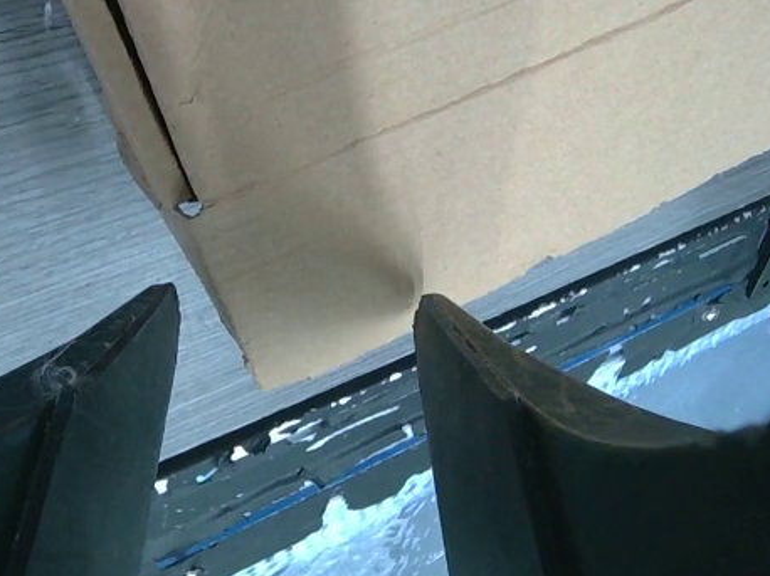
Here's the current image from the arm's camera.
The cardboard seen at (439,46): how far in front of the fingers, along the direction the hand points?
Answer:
0.8 inches.
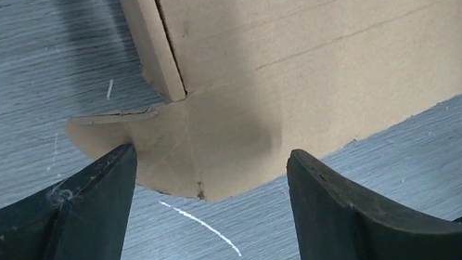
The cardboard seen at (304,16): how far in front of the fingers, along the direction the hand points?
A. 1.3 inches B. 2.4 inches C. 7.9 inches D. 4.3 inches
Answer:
A
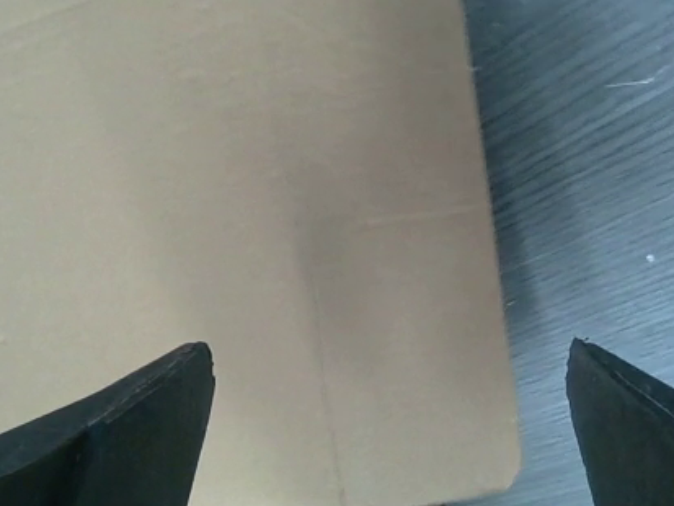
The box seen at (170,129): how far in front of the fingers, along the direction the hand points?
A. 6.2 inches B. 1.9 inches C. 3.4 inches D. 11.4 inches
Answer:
C
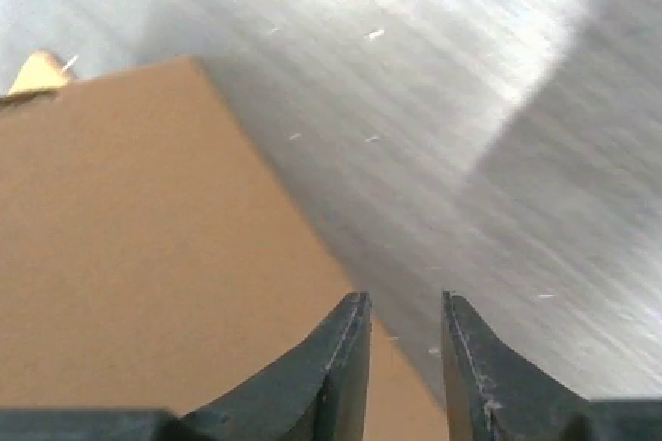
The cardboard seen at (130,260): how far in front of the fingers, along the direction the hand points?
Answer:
0.6 inches.
